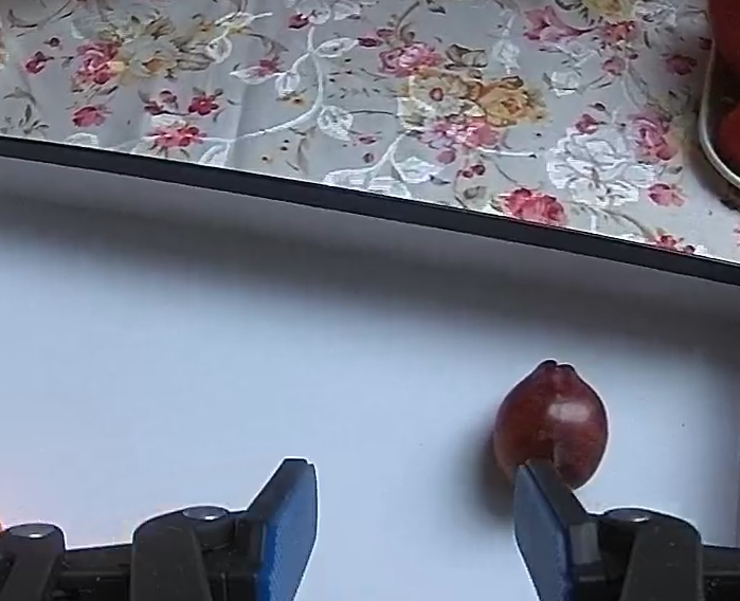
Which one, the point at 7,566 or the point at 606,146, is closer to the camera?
the point at 7,566

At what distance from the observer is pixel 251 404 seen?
25.8 centimetres

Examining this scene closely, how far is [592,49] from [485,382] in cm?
17.1

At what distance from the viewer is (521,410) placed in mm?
233

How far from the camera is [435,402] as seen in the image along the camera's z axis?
25.9cm

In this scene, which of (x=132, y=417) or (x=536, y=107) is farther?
(x=536, y=107)

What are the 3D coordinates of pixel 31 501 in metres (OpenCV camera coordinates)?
(-0.114, 0.067, 0.243)

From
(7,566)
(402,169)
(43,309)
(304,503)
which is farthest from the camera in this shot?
(402,169)

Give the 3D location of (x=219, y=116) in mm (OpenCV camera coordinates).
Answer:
(-61, -73, 308)

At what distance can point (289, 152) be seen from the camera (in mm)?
301

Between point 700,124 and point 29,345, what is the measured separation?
0.276 metres

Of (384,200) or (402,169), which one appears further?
(402,169)

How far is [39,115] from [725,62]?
11.77 inches

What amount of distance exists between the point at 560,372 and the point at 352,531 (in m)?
0.082

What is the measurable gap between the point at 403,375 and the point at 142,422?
0.089 metres

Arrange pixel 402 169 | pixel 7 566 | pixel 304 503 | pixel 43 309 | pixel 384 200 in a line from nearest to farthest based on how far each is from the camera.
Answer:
pixel 7 566 < pixel 304 503 < pixel 384 200 < pixel 43 309 < pixel 402 169

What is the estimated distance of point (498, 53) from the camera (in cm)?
33.2

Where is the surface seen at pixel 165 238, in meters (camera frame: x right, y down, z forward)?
(-0.074, -0.022, 0.279)

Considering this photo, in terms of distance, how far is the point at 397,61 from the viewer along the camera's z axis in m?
0.326

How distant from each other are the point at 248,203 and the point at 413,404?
85 mm

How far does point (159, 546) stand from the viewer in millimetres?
92

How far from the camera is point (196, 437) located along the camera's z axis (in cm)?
25.3

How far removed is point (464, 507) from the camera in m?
0.245
